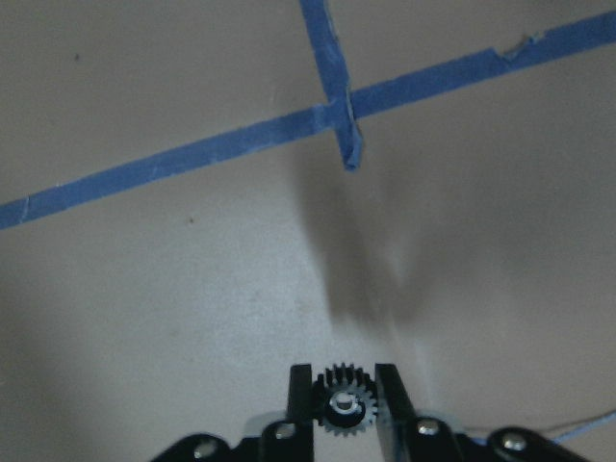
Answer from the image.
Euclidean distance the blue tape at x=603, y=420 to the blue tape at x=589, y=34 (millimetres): 148
